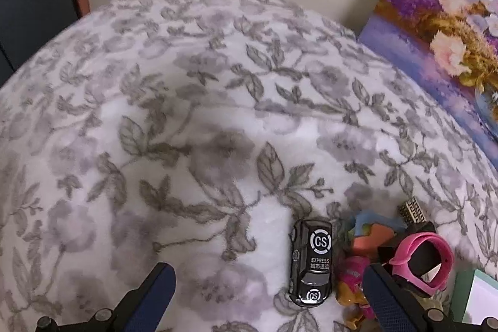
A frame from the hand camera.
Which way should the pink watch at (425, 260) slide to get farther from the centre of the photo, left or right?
Right.
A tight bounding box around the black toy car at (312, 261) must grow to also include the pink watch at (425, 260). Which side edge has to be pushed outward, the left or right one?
Right.
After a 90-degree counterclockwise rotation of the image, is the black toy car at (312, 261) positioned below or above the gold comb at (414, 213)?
Below.
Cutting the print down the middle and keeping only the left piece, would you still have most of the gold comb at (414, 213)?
No.
